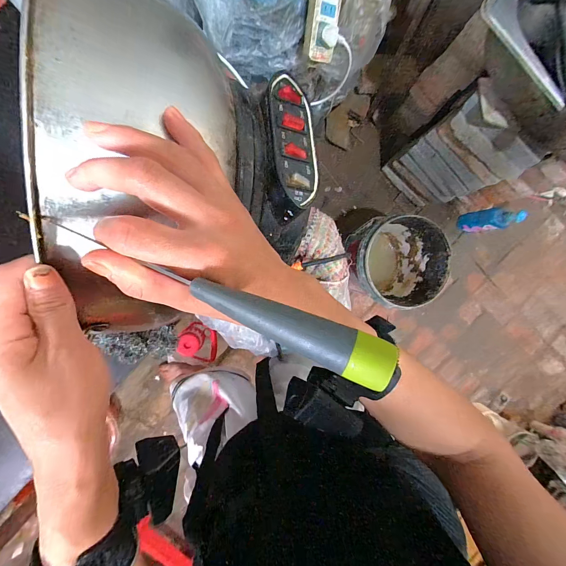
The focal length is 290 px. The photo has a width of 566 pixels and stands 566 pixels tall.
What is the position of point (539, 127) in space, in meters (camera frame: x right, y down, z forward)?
(0.588, -0.357, 0.665)

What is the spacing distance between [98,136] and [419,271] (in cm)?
109.4

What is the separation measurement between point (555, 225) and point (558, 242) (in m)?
0.091

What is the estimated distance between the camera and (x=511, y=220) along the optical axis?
112.0 centimetres

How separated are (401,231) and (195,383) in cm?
88.4

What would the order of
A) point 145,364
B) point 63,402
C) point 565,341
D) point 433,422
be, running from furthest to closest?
point 565,341, point 145,364, point 433,422, point 63,402

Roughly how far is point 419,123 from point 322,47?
0.668 metres

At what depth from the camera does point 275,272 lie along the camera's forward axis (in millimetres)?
191

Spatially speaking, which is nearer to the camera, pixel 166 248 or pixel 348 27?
pixel 166 248

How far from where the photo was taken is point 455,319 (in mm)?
1341

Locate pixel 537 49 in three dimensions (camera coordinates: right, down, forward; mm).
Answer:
(555, -507, 632)

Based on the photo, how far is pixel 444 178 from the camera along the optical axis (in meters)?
0.967

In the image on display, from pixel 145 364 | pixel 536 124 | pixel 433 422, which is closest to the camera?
pixel 433 422

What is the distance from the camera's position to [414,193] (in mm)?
1241

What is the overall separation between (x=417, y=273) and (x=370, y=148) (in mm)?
556

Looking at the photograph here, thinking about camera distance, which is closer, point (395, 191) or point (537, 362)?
point (395, 191)

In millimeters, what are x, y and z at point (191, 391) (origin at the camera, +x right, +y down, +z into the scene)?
(-216, 258, 687)

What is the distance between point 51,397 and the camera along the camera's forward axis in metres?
0.157

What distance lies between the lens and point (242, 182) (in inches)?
9.71

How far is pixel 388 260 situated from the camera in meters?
1.244

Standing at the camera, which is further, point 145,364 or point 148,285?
point 145,364

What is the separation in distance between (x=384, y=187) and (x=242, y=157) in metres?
1.129

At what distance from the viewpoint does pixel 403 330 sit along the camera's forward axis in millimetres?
1358
